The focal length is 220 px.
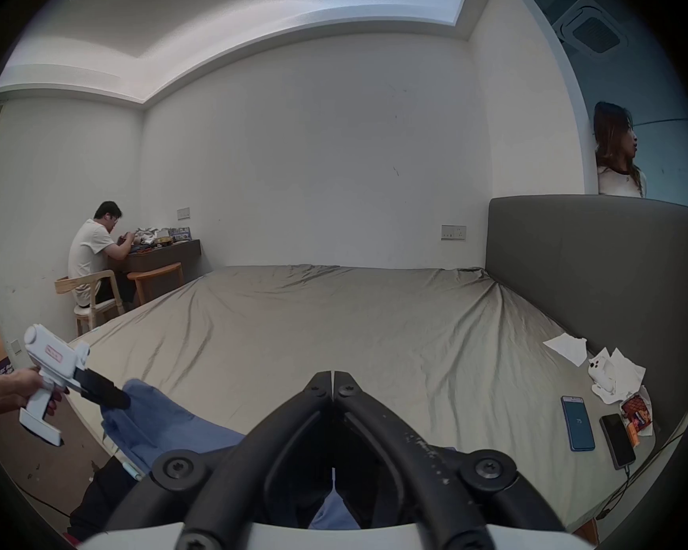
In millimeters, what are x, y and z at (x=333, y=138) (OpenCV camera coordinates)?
(-64, -908, 1316)

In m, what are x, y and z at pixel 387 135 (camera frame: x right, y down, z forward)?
(0.287, -0.907, 1.264)

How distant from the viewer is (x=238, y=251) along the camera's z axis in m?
1.635

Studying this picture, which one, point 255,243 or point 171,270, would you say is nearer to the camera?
point 171,270

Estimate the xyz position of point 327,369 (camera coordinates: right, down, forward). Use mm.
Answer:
(-41, 239, 536)

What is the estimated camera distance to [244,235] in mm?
1592

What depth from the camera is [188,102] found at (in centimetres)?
132.1

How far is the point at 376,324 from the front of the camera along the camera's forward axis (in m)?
0.758

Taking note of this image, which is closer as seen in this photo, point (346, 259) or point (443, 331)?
point (443, 331)

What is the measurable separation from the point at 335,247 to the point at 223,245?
928mm

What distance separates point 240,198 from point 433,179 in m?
1.375

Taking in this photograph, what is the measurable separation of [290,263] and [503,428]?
60.14 inches

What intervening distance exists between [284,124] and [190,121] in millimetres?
992

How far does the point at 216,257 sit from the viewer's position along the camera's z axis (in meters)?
1.683

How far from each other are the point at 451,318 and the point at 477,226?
0.897 metres

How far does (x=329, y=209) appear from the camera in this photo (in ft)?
4.764

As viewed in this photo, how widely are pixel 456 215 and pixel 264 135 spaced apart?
57.31 inches

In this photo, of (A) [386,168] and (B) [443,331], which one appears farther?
(A) [386,168]

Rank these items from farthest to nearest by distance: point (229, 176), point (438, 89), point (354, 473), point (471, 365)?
point (229, 176)
point (438, 89)
point (471, 365)
point (354, 473)

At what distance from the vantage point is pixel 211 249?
1.670 meters

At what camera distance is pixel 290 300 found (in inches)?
38.61

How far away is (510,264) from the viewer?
1.012 metres

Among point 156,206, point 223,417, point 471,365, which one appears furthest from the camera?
point 156,206
